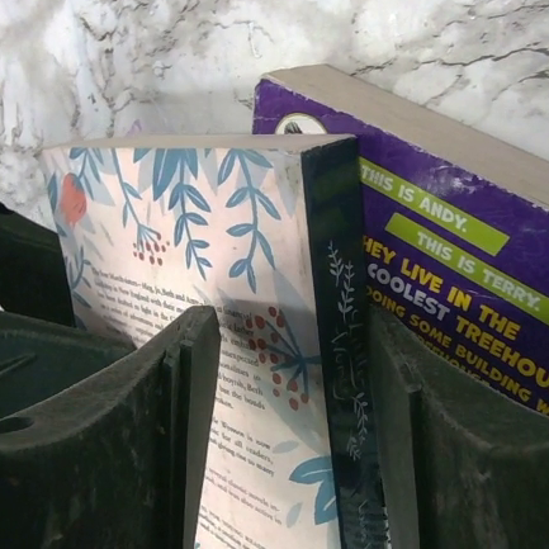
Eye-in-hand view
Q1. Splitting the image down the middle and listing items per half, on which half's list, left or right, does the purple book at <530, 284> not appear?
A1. Left.

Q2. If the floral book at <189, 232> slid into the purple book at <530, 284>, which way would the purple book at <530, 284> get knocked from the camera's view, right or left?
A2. Right.

